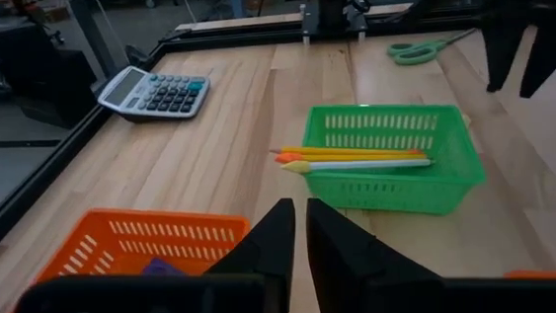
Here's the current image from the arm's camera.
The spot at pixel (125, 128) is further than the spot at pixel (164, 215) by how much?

217 mm.

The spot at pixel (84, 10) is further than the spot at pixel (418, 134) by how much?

2051 mm.

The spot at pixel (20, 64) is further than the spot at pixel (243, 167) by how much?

1493 mm.

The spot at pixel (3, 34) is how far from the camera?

1759 mm.

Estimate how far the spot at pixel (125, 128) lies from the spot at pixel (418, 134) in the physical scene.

405 mm.

